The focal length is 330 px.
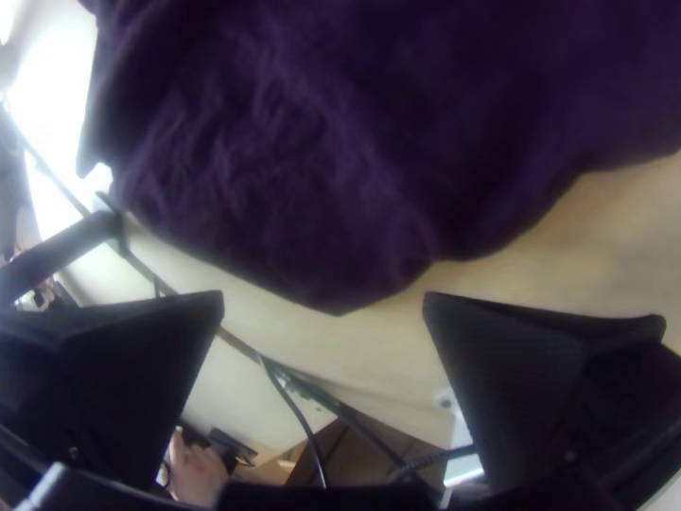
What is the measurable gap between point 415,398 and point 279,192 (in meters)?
0.160

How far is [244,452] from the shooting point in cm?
41.7

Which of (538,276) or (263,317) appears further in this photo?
(263,317)

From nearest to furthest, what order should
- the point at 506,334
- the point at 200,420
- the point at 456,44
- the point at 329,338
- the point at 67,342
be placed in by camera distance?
the point at 67,342 < the point at 506,334 < the point at 456,44 < the point at 329,338 < the point at 200,420

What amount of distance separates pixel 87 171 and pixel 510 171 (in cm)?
23.9

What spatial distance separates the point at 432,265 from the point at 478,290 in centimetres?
2.6

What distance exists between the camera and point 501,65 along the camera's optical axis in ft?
0.285

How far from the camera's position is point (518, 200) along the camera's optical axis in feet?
0.326

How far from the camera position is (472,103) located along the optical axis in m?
0.095

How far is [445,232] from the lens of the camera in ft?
0.374

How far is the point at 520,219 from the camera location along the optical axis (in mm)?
102

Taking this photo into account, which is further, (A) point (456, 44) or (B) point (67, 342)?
(A) point (456, 44)

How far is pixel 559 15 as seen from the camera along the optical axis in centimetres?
6.9

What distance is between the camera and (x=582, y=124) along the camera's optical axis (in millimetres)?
81

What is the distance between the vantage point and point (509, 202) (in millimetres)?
102

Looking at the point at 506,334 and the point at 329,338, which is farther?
the point at 329,338

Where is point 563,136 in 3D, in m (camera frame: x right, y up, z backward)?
(0.077, 0.037, -0.086)

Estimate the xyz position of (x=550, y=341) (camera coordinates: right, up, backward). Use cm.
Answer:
(4.0, -1.8, -5.2)

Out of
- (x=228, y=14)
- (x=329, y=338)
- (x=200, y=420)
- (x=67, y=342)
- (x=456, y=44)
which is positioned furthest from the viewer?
(x=200, y=420)

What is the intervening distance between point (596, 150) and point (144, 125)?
0.214 meters

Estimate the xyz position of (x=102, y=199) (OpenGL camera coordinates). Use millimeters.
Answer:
(-201, 42, -218)

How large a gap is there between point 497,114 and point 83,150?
222mm

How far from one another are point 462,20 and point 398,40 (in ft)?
0.080
